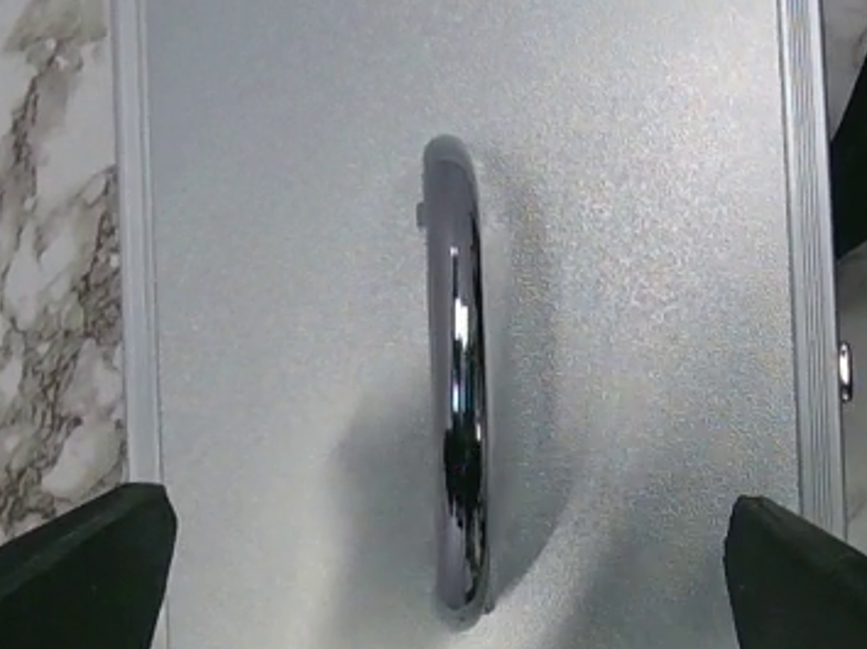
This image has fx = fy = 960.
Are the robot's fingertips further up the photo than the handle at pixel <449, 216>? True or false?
False.
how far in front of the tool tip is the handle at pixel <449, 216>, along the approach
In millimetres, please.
50 millimetres forward.
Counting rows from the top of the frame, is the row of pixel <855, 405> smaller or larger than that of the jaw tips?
Smaller.
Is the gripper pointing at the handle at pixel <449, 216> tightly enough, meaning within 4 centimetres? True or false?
true
